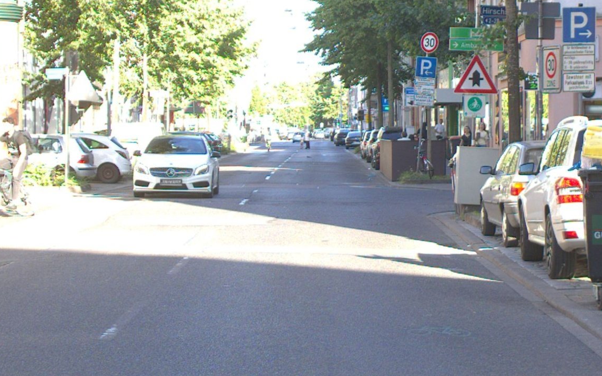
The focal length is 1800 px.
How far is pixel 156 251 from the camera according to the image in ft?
75.2

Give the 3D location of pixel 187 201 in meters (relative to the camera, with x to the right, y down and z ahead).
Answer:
(-2.35, 0.28, 37.38)

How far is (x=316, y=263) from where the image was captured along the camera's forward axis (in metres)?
21.2

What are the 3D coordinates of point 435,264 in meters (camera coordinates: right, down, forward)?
(1.62, 0.92, 21.64)

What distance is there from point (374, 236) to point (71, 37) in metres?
29.5

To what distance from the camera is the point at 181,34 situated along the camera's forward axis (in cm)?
6988

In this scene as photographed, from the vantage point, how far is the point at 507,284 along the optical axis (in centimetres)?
1896

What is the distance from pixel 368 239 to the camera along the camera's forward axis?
26.3 metres

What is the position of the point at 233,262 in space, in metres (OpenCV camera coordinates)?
(-0.79, 0.87, 21.02)

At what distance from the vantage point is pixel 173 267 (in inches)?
794

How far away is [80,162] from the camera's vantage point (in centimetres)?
4724

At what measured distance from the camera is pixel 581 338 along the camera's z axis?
45.8 feet

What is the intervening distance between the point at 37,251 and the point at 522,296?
25.8 feet

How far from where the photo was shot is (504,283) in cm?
1905
